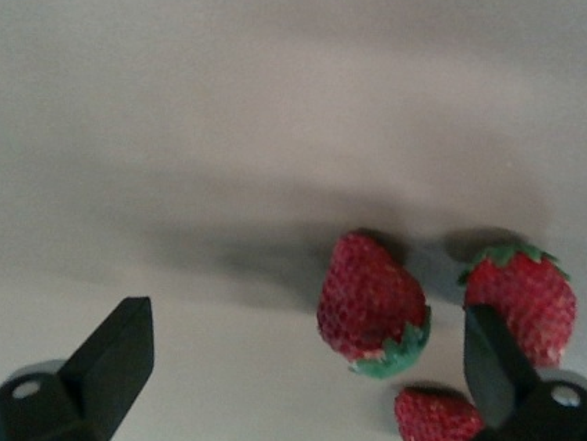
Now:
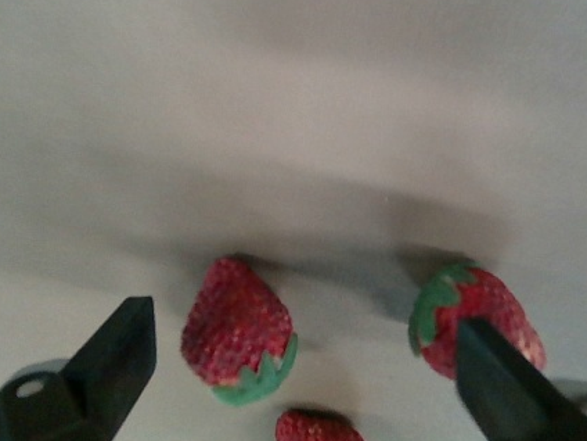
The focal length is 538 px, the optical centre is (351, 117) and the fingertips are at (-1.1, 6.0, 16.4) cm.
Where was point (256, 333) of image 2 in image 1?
[394, 305]
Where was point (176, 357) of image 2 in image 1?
[309, 334]
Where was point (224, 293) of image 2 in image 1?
[358, 267]
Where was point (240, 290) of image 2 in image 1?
[372, 264]
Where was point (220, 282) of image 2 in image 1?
[352, 256]
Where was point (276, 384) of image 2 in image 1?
[417, 356]
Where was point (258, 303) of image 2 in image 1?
[391, 275]
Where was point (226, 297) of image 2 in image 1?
[360, 271]
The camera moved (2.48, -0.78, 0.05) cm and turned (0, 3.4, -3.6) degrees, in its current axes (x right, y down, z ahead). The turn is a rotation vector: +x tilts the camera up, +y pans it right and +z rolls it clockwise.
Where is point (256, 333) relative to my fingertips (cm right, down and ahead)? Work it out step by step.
Match in image 1: (394, 305)
Lens distortion: small
With the camera's turn undone = (394, 305) rotated by (0, -3.4, 3.6) degrees = (350, 306)
Shift in x = 350 - 256 = 94 px
Pixels from centre = 350 - 351 = -1 px
Depth = (focal length * move right - pixels from centre * move ahead) / shift = (538 * 2.48 - (-1) * 0.05) / 94 = (1334.24 - (-0.05)) / 94 = 1334.29 / 94 = 14.2 cm
Right of the camera = (x - centre x) * depth / focal length = (256 - 351) * 14.2 / 538 = -2.5 cm
Down from the camera = (y - centre y) * depth / focal length = (333 - 117) * 14.2 / 538 = 5.7 cm
Offset = (right, down, depth) - fingertips = (-2.5, 5.7, 14.2) - (-1.1, 6.0, 16.4) = (-1.4, -0.3, -2.2) cm
Between the fingers? yes
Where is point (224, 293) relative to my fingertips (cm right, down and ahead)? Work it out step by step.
Match in image 1: (358, 267)
Lens distortion: small
With the camera's turn undone = (358, 267) rotated by (0, -3.4, 3.6) degrees = (317, 266)
Shift in x = 317 - 224 = 93 px
Pixels from centre = 317 - 351 = -34 px
Depth = (focal length * move right - pixels from centre * move ahead) / shift = (538 * 2.48 - (-34) * 0.05) / 93 = (1334.24 - (-1.7)) / 93 = 1335.94 / 93 = 14.4 cm
Right of the camera = (x - centre x) * depth / focal length = (224 - 351) * 14.4 / 538 = -3.4 cm
Down from the camera = (y - centre y) * depth / focal length = (293 - 117) * 14.4 / 538 = 4.7 cm
Offset = (right, down, depth) - fingertips = (-3.4, 4.7, 14.4) - (-1.1, 6.0, 16.4) = (-2.3, -1.3, -2.0) cm
Between the fingers? maybe
